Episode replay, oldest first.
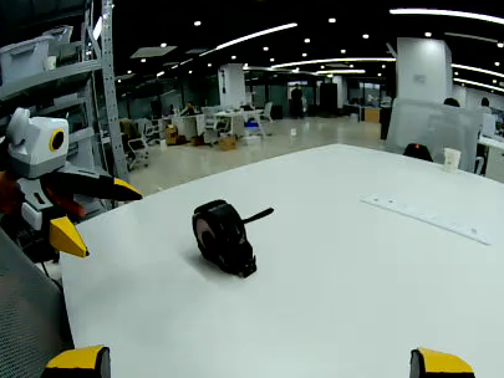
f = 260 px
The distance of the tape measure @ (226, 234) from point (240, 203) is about 24 centimetres.
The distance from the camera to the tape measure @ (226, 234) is 33 centimetres.
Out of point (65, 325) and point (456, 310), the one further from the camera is point (65, 325).
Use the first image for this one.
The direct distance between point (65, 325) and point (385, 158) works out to 99 centimetres.
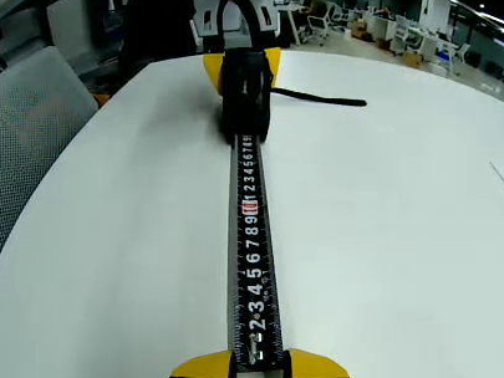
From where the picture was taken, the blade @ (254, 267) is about 14 centimetres away.
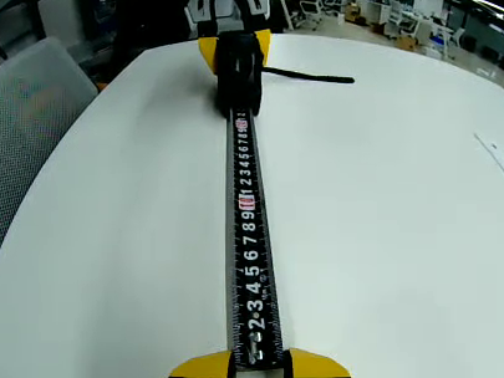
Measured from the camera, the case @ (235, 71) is 24 centimetres away.
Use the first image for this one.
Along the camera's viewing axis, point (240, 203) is 56 centimetres out.
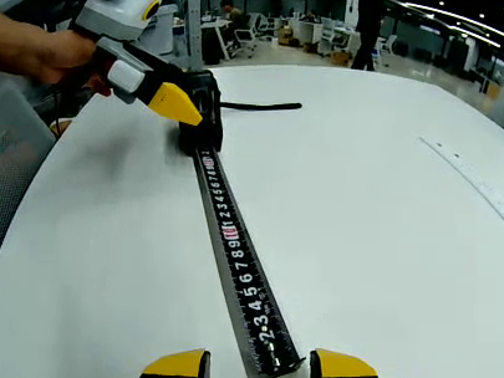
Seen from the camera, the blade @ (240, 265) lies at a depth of 17 centimetres.
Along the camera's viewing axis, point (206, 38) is 369 centimetres out.
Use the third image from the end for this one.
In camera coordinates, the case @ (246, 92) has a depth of 23 centimetres.
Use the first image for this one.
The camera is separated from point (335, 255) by 35 centimetres.
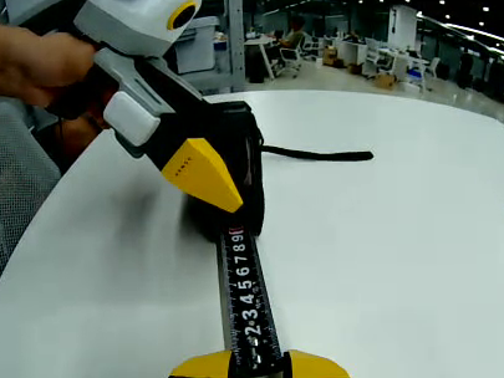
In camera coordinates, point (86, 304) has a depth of 15 centimetres.
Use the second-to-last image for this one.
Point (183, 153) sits 29 centimetres from the camera.
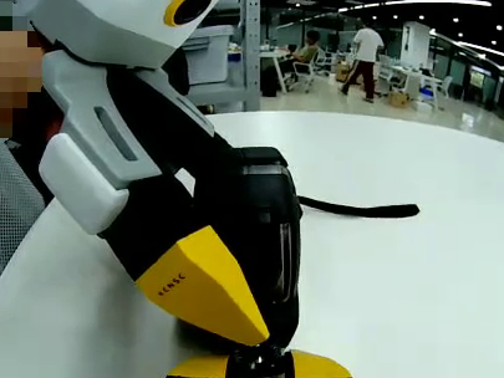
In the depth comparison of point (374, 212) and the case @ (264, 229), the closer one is the case @ (264, 229).
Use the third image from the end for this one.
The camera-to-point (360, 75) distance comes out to 63 centimetres.
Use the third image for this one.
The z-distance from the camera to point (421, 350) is 11 centimetres.
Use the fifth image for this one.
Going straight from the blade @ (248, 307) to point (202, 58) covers 118 centimetres.
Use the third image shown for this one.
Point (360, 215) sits 18 centimetres from the camera.
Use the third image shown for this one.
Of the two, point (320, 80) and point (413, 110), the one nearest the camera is point (413, 110).
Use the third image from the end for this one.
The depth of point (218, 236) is 19 centimetres.
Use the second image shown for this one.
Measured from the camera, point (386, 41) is 379 centimetres away.
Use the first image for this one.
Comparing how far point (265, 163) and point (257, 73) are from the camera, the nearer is point (265, 163).
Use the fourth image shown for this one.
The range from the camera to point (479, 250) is 18 centimetres.
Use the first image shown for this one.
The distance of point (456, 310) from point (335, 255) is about 19 centimetres.
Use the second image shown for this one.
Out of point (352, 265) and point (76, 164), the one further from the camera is point (76, 164).
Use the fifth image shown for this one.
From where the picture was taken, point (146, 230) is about 21 centimetres away.
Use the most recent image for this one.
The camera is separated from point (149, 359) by 12 centimetres.
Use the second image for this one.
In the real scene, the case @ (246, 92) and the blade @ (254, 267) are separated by 16 centimetres, point to point.
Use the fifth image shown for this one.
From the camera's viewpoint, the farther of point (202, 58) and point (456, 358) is point (202, 58).
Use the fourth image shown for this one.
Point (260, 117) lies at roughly 36 centimetres from the camera.
